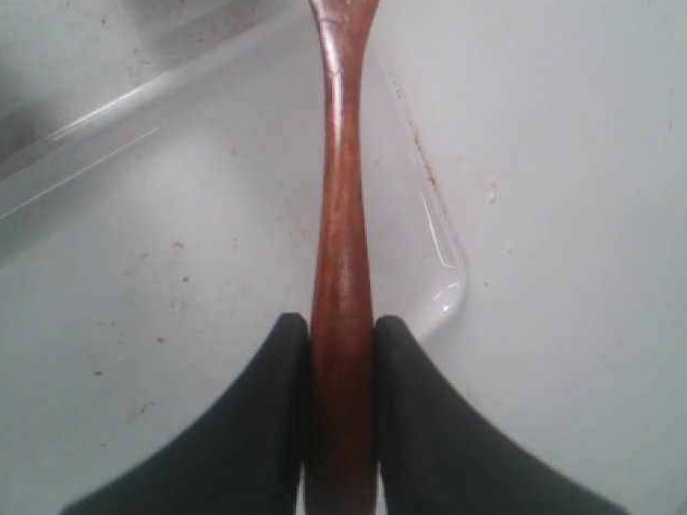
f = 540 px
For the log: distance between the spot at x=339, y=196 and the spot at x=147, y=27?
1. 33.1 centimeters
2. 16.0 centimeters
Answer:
2
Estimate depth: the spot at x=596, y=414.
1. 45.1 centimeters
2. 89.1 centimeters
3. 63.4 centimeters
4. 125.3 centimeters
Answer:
1
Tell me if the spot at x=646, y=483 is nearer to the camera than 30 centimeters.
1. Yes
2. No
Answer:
2
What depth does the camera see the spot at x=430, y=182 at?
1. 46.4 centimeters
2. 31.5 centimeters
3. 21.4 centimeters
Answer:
2
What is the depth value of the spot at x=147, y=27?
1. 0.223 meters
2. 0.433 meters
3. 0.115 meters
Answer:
1
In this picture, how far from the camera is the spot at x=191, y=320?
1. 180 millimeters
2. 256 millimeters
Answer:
2
